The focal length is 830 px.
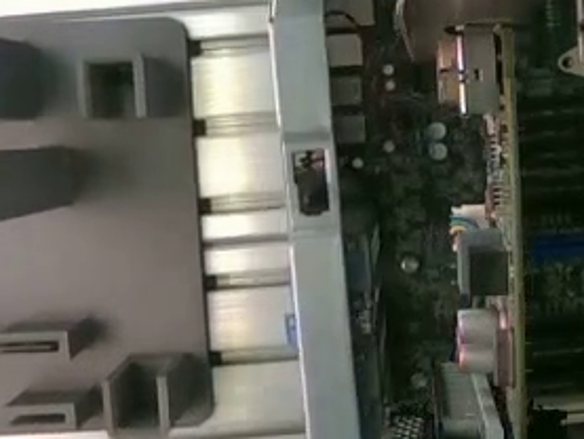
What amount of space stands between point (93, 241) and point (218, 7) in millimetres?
133

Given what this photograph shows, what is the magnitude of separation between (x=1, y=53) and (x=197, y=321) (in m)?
0.158

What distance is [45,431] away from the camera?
43.4 centimetres

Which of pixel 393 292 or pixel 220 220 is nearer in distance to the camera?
pixel 393 292

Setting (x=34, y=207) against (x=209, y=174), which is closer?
(x=34, y=207)

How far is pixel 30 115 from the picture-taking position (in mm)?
429

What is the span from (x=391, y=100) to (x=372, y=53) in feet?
0.077

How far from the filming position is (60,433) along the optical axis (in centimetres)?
43.5

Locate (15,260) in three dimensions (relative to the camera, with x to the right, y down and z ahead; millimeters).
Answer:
(-137, 20, 447)

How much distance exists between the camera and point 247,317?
1.446 ft

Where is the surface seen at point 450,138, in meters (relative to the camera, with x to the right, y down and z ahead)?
(0.076, -0.039, 0.393)

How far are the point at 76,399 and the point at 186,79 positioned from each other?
167 mm

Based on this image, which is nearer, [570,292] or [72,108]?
[570,292]

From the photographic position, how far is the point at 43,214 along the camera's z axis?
1.452ft

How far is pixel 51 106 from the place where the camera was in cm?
43.6

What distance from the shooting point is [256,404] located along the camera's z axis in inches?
17.53

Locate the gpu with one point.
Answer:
(490, 172)

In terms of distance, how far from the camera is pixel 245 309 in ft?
1.445
